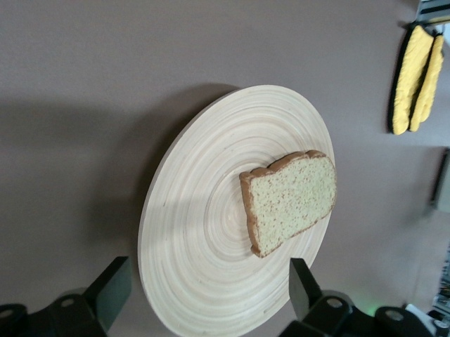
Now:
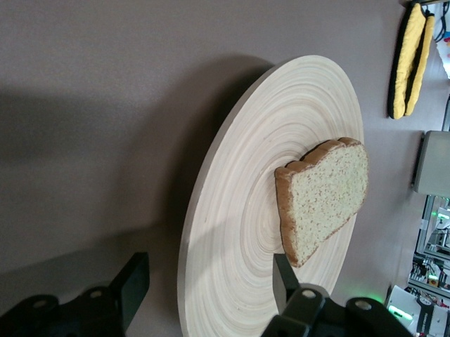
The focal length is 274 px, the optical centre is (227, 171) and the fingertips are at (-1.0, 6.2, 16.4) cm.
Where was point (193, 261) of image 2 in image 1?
[150, 233]
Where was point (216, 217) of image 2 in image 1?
[176, 206]
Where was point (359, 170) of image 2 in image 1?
[326, 180]
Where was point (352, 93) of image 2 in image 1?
[316, 113]
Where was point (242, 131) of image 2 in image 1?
[198, 141]
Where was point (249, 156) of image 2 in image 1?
[210, 161]
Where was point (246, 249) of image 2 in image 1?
[210, 235]
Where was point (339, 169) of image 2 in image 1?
[304, 177]
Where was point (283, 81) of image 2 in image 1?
[237, 104]
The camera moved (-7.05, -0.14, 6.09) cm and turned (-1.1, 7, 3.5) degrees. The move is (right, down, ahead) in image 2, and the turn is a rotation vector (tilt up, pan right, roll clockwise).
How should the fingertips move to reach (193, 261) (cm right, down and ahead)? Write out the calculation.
In image 1: (150, 233)
Lens distortion: small
Without the rotation = (150, 233) rotated by (1.1, -7, -3.5) degrees = (117, 236)
Disparity in x = 117 - 193 = -76 px
Pixels from centre = 117 - 227 = -110 px
Depth = (focal length × move right - pixels from centre × move ahead) / disparity = (274 × (-7.05) - (-110) × 6.09) / (-76) = (-1931.7 - (-669.9)) / (-76) = -1261.8 / (-76) = 16.6 cm
Right of the camera = (x - centre x) × depth / focal length = (193 - 227) × 16.6 / 274 = -2.1 cm
Down from the camera = (y - centre y) × depth / focal length = (261 - 171) × 16.6 / 274 = 5.5 cm
From the fingertips = (right, down, depth) - fingertips = (-2.1, 5.5, 16.6) - (-1.0, 6.2, 16.4) = (-1.1, -0.7, 0.2) cm
Would closing now pinch that exact spot? yes
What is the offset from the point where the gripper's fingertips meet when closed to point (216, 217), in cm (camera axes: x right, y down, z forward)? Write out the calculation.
In image 1: (176, 206)
Lens distortion: small
Without the rotation = (176, 206) rotated by (1.1, -7, -3.5) degrees = (143, 206)
Disparity in x = 143 - 216 = -73 px
Pixels from centre = 143 - 227 = -84 px
Depth = (focal length × move right - pixels from centre × move ahead) / disparity = (274 × (-7.05) - (-84) × 6.09) / (-73) = (-1931.7 - (-511.56)) / (-73) = -1420.14 / (-73) = 19.5 cm
Right of the camera = (x - centre x) × depth / focal length = (216 - 227) × 19.5 / 274 = -0.8 cm
Down from the camera = (y - centre y) × depth / focal length = (217 - 171) × 19.5 / 274 = 3.3 cm
From the fingertips = (right, down, depth) - fingertips = (-0.8, 3.3, 19.5) - (-1.0, 6.2, 16.4) = (0.2, -2.9, 3.1) cm
Would closing now pinch that exact spot? no
